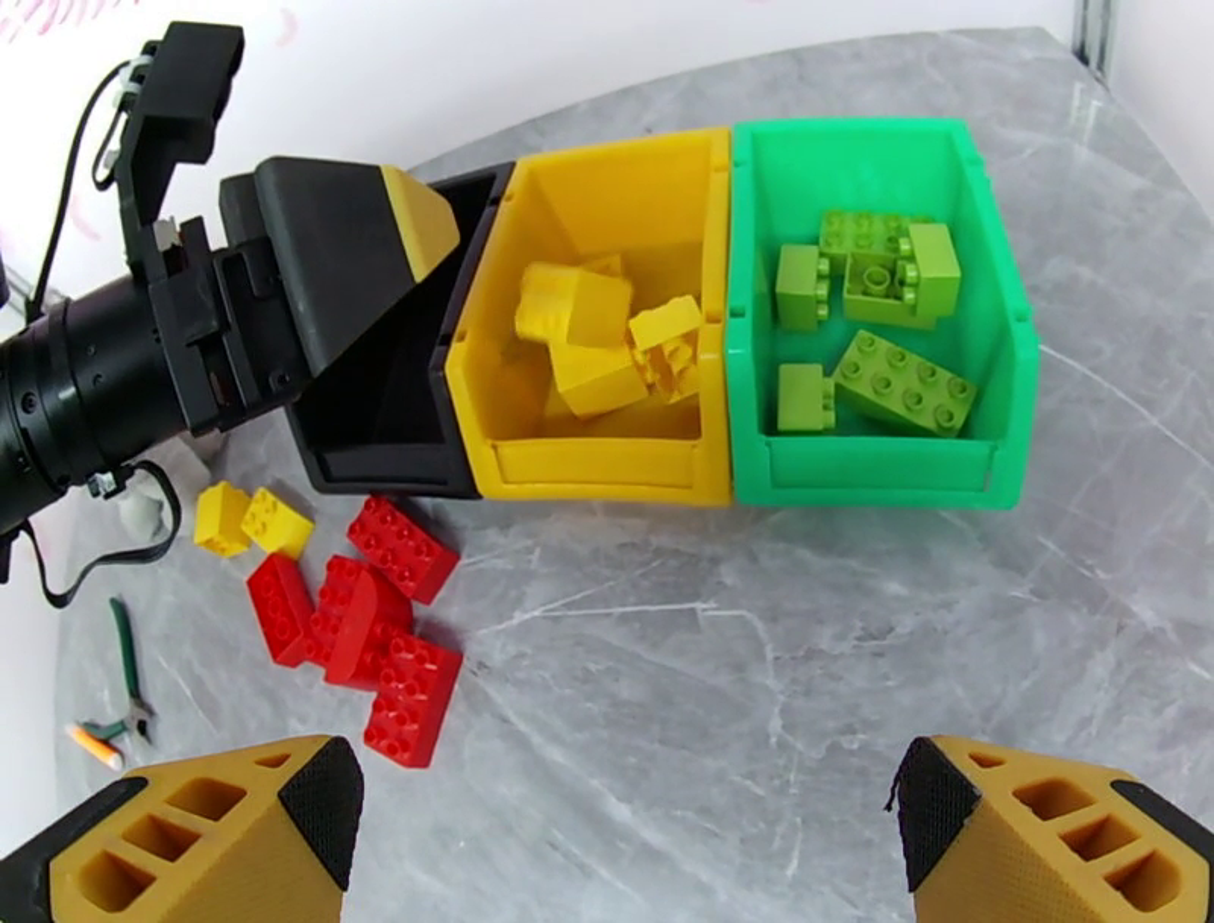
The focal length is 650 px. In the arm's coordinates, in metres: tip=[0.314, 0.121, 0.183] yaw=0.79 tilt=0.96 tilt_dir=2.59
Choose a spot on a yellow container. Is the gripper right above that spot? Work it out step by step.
Yellow container: pixel (647, 199)
Spot straight below the gripper: (764, 759)
Gap right in the picture ≈ -0.031 m
Gap up in the picture ≈ 0.279 m
Picture right, in the arm's axes = (cos(yaw), sin(yaw)) = (cos(0.79), sin(0.79)) = (0.704, 0.710)
Picture up, in the arm's axes = (-sin(yaw), cos(yaw)) = (-0.710, 0.704)
Move = gap right × picture right + gap up × picture up = -0.031 × (0.704, 0.710) + 0.279 × (-0.710, 0.704) = (-0.220, 0.174) m
Target = tip + move = (0.314, 0.121) + (-0.220, 0.174) = (0.094, 0.295) m
Length of the move = √((-0.220)² + 0.174²) = 0.280 m
Lined up (within 0.02 m)? 0.280 ≥ 0.02, so no
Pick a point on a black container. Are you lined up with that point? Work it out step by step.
Black container: pixel (372, 424)
Spot straight below the gripper: (764, 759)
Gap right in the picture ≈ -0.221 m
Gap up in the picture ≈ 0.193 m
Picture right, in the arm's axes = (cos(yaw), sin(yaw)) = (cos(0.79), sin(0.79)) = (0.704, 0.710)
Picture up, in the arm's axes = (-sin(yaw), cos(yaw)) = (-0.710, 0.704)
Move = gap right × picture right + gap up × picture up = -0.221 × (0.704, 0.710) + 0.193 × (-0.710, 0.704) = (-0.293, -0.021) m
Target = tip + move = (0.314, 0.121) + (-0.293, -0.021) = (0.021, 0.100) m
Length of the move = √((-0.293)² + (-0.021)²) = 0.294 m
Lined up (within 0.02 m)? 0.294 ≥ 0.02, so no
